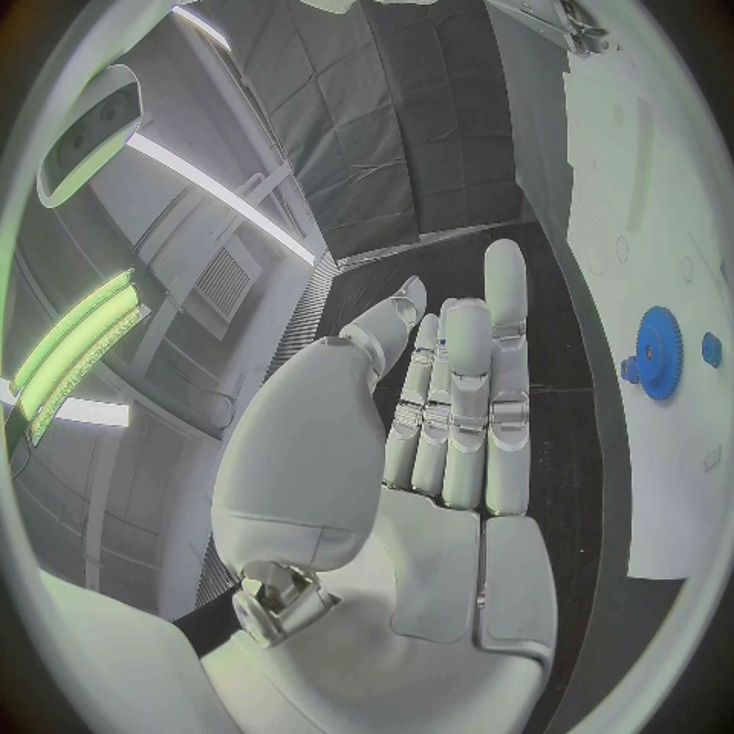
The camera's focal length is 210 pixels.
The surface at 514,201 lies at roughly 0.97 m from the camera.
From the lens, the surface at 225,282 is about 1.50 m away.
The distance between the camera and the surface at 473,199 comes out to 1.05 m.
